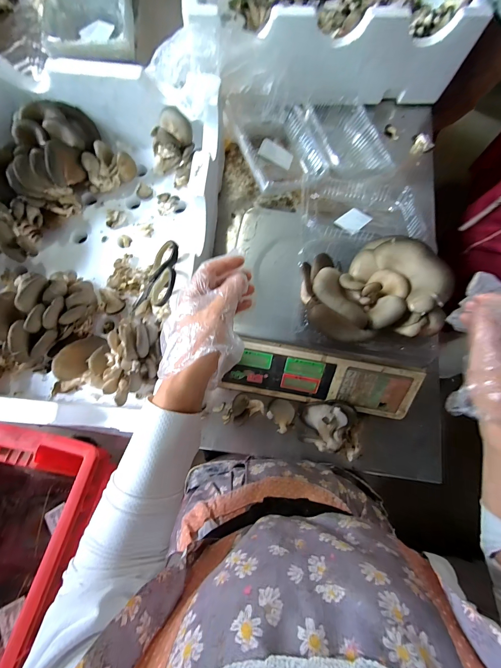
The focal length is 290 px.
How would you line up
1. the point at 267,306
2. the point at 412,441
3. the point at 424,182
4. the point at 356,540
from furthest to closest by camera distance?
the point at 424,182
the point at 412,441
the point at 267,306
the point at 356,540

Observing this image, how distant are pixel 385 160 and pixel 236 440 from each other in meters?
0.65

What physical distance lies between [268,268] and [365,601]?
15.64 inches

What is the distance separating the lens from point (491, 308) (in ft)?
0.92

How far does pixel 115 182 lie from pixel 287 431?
580mm

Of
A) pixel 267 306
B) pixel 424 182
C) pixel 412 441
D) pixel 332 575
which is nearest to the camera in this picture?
pixel 332 575

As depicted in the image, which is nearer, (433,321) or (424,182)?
(433,321)

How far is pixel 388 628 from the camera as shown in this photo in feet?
0.58

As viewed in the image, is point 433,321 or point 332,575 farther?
point 433,321

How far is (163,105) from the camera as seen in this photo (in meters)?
0.54

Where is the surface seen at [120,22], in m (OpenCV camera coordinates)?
(-0.321, -0.768, 0.721)

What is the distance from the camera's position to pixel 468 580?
1.565 ft

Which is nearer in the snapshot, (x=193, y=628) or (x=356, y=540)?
(x=193, y=628)

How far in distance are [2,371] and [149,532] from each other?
39.6 cm

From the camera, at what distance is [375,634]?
0.17 meters

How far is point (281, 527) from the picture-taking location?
0.929ft

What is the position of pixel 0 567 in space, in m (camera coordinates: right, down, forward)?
(-0.492, 0.459, 0.575)

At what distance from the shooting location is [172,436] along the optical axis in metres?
0.28

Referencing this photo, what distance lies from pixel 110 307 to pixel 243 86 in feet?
1.76

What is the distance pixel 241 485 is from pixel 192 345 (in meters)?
0.25

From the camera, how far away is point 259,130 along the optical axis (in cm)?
59.3

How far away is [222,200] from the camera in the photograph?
64.0 cm

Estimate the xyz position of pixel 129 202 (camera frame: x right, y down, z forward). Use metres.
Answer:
(-0.249, -0.268, 0.599)
